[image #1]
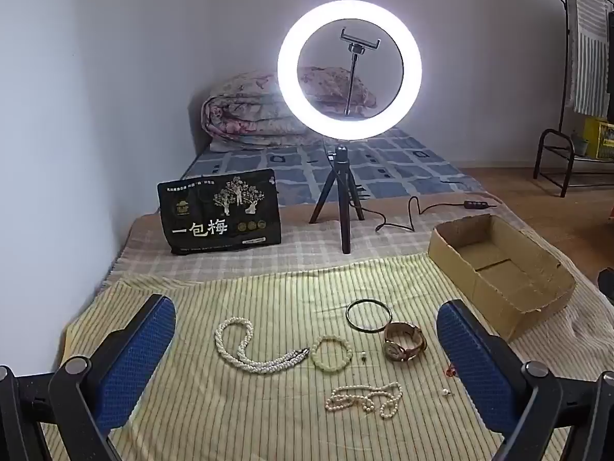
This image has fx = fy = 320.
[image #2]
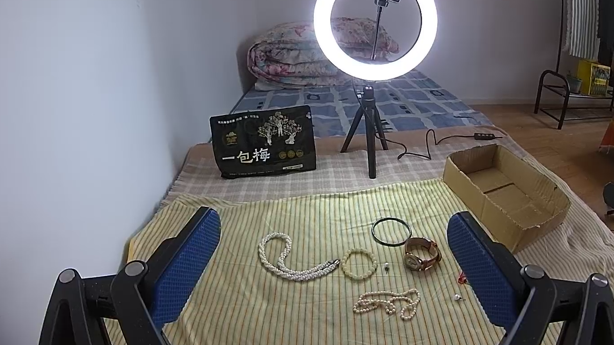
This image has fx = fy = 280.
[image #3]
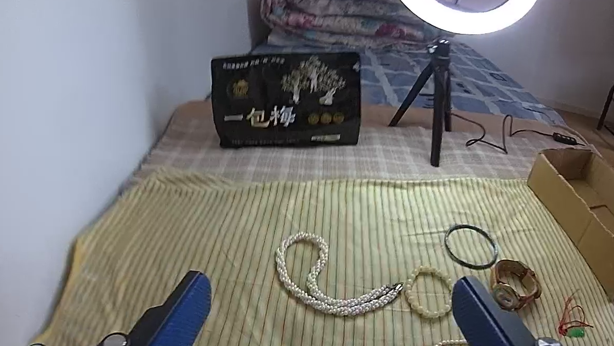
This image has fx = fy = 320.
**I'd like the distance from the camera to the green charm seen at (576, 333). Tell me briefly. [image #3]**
I'd estimate 24.5 cm.

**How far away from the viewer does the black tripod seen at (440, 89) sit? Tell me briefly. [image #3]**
Depth: 47.6 cm.

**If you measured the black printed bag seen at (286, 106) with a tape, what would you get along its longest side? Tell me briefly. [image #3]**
23.5 cm.

